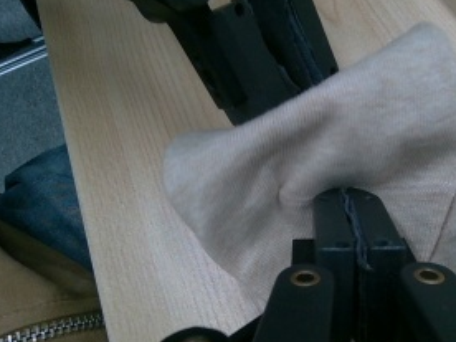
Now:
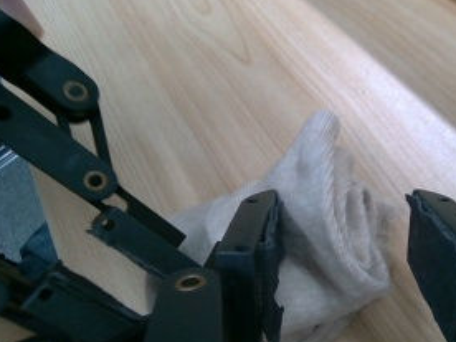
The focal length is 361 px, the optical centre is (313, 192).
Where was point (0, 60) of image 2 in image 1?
moved
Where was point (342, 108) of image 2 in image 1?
hidden
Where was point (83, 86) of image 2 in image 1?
moved
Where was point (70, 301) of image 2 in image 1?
moved
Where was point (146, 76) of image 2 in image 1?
hidden
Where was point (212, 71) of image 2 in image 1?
hidden
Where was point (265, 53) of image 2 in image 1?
[357, 16]
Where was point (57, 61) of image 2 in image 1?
moved
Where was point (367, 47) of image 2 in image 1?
out of view
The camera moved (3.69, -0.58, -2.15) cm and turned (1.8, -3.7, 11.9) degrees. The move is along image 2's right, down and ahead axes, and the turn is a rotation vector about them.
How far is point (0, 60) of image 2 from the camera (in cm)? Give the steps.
In image 1: it moved, so can't triangulate
Estimated depth: about 8.1 cm
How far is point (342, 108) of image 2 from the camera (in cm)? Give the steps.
In image 1: hidden, so can't triangulate
Estimated depth: about 15.5 cm
